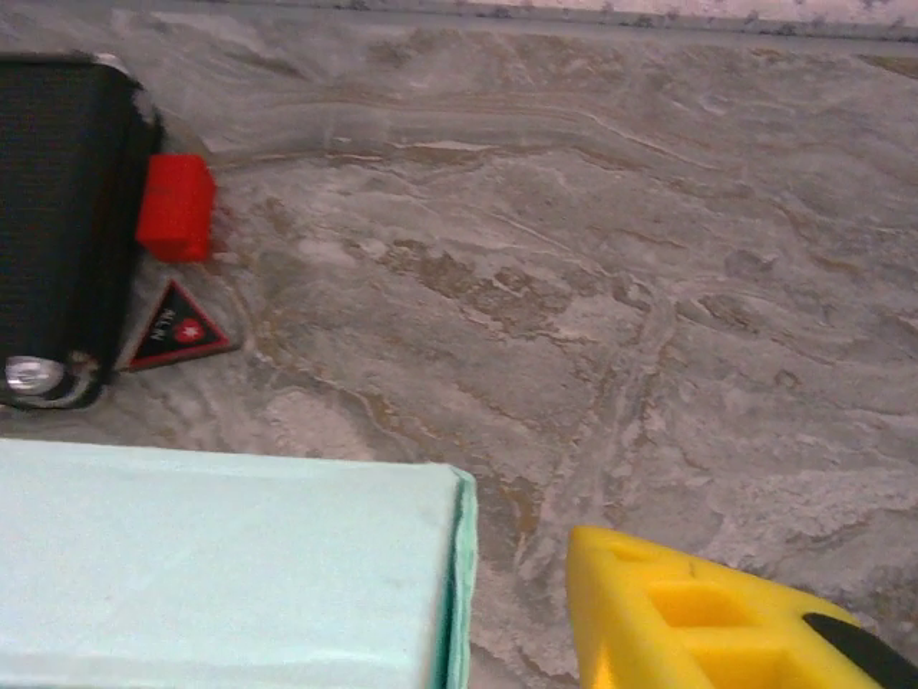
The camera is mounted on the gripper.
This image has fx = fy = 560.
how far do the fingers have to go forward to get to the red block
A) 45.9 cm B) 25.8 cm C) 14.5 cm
B

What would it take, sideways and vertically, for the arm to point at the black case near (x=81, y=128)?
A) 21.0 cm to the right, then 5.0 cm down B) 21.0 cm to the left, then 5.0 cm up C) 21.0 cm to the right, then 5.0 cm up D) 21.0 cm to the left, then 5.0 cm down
B

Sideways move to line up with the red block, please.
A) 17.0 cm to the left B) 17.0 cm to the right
A

